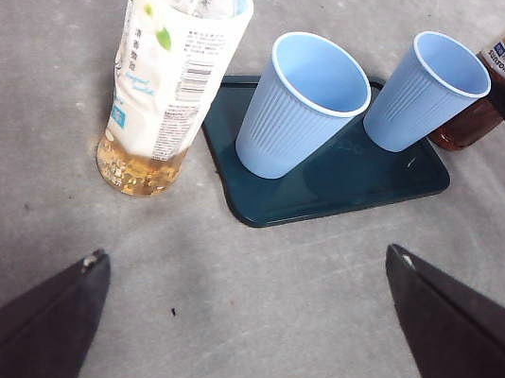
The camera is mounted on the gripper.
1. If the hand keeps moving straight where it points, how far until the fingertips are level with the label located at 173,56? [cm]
About 11.8 centimeters
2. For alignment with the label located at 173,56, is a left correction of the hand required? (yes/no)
Yes
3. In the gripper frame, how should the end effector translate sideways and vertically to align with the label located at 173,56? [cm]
Left: 4.0 centimeters; up: 4.2 centimeters
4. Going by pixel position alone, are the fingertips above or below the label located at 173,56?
Below
